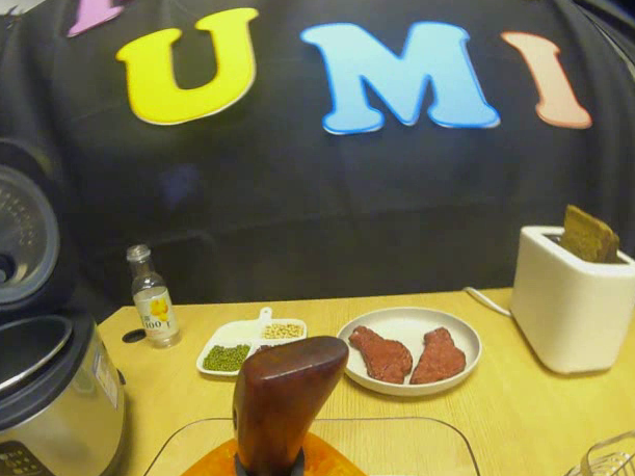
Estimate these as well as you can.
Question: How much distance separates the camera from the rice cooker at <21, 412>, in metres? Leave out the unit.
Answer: 0.130

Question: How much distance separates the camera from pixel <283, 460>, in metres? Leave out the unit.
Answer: 0.084

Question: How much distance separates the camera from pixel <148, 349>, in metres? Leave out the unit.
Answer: 0.524

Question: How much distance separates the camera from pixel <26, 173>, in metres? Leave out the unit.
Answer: 0.246

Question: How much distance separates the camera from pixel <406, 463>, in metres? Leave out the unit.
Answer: 0.248

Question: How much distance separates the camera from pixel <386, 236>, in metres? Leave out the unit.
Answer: 0.684

